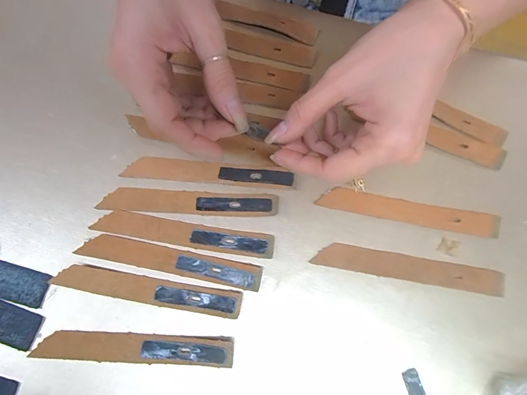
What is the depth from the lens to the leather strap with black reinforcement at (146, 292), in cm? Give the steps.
Opposite edges: (57, 273), (240, 306)
True size across the view: about 12.3 cm
Size in the image = sqrt((240 - 57)^2 + (306 - 273)^2) = 186 px
Focal length: about 330 px
Depth = focal length * true size / size in the image = 330 * 12.3 / 186 = 21.8 cm
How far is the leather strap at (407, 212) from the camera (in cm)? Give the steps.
Opposite edges: (321, 195), (499, 228)
True size across the view: about 13.0 cm
Size in the image = sqrt((499 - 321)^2 + (228 - 195)^2) = 181 px
Depth = focal length * true size / size in the image = 330 * 13.0 / 181 = 23.7 cm
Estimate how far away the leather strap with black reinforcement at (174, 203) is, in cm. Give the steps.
Opposite edges: (103, 197), (277, 207)
True size across the view: about 12.4 cm
Size in the image = sqrt((277 - 103)^2 + (207 - 197)^2) = 174 px
Depth = focal length * true size / size in the image = 330 * 12.4 / 174 = 23.5 cm
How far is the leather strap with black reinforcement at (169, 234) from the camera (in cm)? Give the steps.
Opposite edges: (98, 220), (274, 248)
True size across the view: about 12.4 cm
Size in the image = sqrt((274 - 98)^2 + (248 - 220)^2) = 178 px
Depth = focal length * true size / size in the image = 330 * 12.4 / 178 = 23.0 cm
